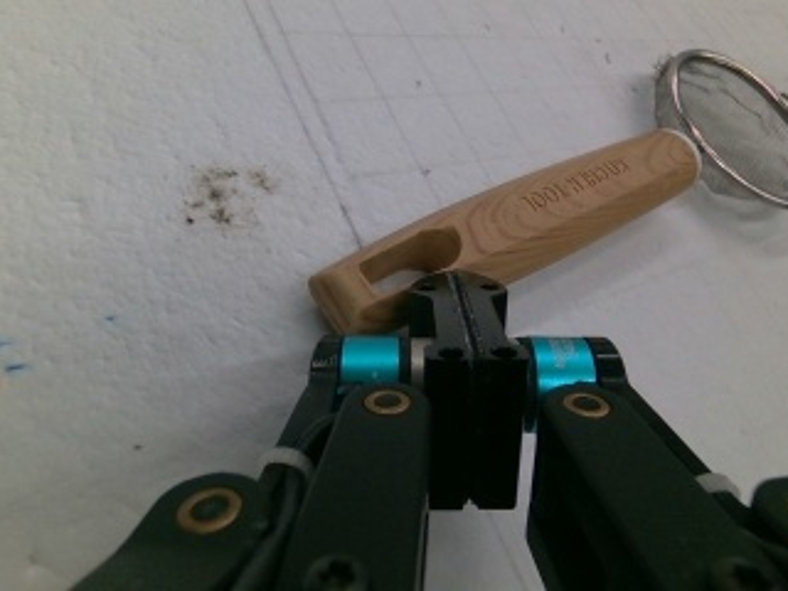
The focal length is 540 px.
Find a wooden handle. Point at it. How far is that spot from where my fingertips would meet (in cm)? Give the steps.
Where the fingertips would meet: at (447, 330), depth ≈ 11.4 cm
Wooden handle: at (523, 225), depth ≈ 10.8 cm
Forward = object depth − fingertip depth = 10.8 − 11.4 = -0.6 cm
Right of the fingertips ≈ 1.5 cm
Down from the fingertips ≈ -2.2 cm
Total distance = √(forward² + right² + down²) = √((-0.6)² + 1.5² + (-2.2)²) = 2.7 cm
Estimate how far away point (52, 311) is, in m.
0.089
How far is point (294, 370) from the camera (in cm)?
10.1
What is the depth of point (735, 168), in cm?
20.3
